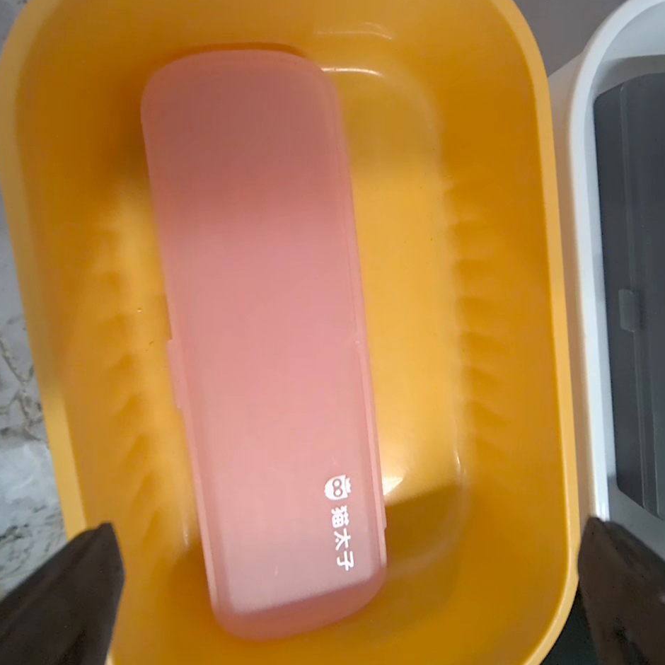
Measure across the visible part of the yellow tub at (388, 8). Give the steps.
True size ≈ 16.3 cm
Opposite edges: (29, 331), (562, 294)
Size in pixels = √((562 − 29)² + (331 − 294)²) = 534 px
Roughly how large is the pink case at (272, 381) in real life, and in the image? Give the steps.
True size ≈ 21.4 cm
Opposite edges: (234, 50), (301, 631)
Size in pixels = √((301 − 234)² + (631 − 50)²) = 585 px
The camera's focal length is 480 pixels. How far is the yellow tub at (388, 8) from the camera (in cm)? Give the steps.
Distance from the camera = focal length × true size / size in pixels = 480 × 16.3 / 534 = 14.7 cm
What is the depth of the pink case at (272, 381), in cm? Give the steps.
Distance from the camera = focal length × true size / size in pixels = 480 × 21.4 / 585 = 17.6 cm
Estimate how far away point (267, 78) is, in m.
0.176
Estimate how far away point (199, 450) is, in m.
0.180
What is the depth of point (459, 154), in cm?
19.9
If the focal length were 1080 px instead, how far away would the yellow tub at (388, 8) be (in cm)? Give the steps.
Distance from the camera = focal length × true size / size in pixels = 1080 × 16.3 / 534 = 33.0 cm
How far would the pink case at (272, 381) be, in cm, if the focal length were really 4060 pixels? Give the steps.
Distance from the camera = focal length × true size / size in pixels = 4060 × 21.4 / 585 = 148.5 cm
